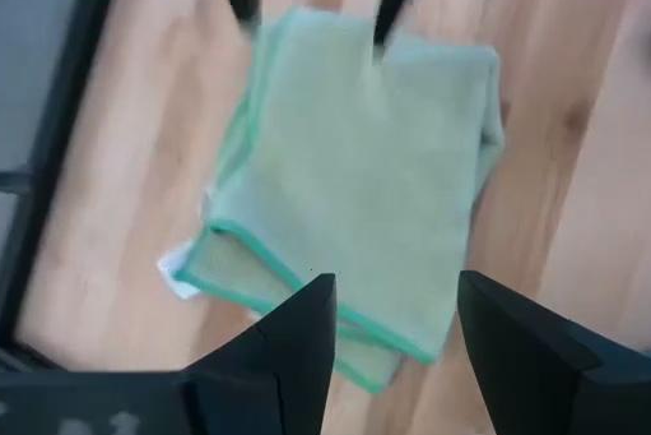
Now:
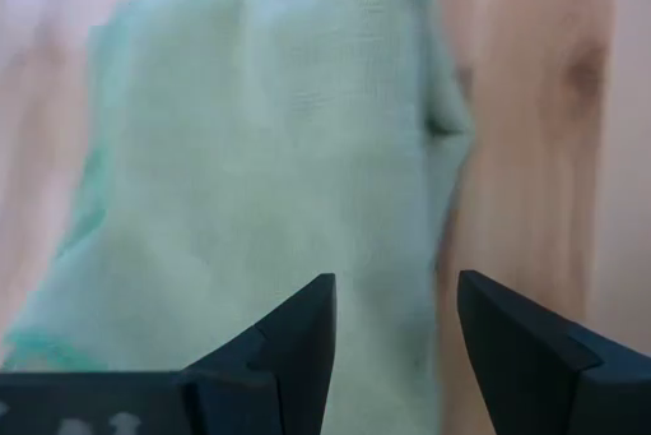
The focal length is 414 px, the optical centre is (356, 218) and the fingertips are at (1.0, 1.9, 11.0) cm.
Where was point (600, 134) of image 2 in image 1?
[577, 159]
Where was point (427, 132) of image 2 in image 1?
[476, 141]
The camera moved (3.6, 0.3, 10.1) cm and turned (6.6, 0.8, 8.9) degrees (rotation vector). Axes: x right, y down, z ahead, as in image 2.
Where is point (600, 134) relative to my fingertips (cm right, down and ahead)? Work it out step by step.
Match in image 1: (577, 159)
Lens distortion: small
With the camera's turn undone = (577, 159) rotated by (-6.6, -0.8, -8.9) degrees = (559, 175)
Disparity in x = 559 - 600 = -41 px
Pixels from centre = 559 - 356 = 203 px
Depth = (focal length * move right - pixels from centre * move ahead) / disparity = (414 * 3.6 - 203 * 10.1) / (-41) = (1490.4 - 2050.3) / (-41) = -559.9 / (-41) = 13.7 cm
Right of the camera = (x - centre x) * depth / focal length = (600 - 356) * 13.7 / 414 = 8.1 cm
Down from the camera = (y - centre y) * depth / focal length = (134 - 218) * 13.7 / 414 = -2.8 cm
From the fingertips = (right, down, depth) - fingertips = (8.1, -2.8, 13.7) - (1.0, 1.9, 11.0) = (7.1, -4.7, 2.7) cm
Between the fingers? no
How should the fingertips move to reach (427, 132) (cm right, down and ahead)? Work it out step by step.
Match in image 1: (476, 141)
Lens distortion: small
With the camera's turn undone = (476, 141) rotated by (-6.6, -0.8, -8.9) degrees = (458, 173)
Disparity in y = 173 - 132 = 41 px
Pixels from centre = 173 - 218 = -45 px
Depth = (focal length * move down - pixels from centre * move ahead) / disparity = (414 * 0.3 - (-45) * 10.1) / 41 = (124.2 - (-454.5)) / 41 = 578.7 / 41 = 14.1 cm
Right of the camera = (x - centre x) * depth / focal length = (427 - 356) * 14.1 / 414 = 2.4 cm
Down from the camera = (y - centre y) * depth / focal length = (132 - 218) * 14.1 / 414 = -2.9 cm
From the fingertips = (right, down, depth) - fingertips = (2.4, -2.9, 14.1) - (1.0, 1.9, 11.0) = (1.4, -4.8, 3.1) cm
Between the fingers? no
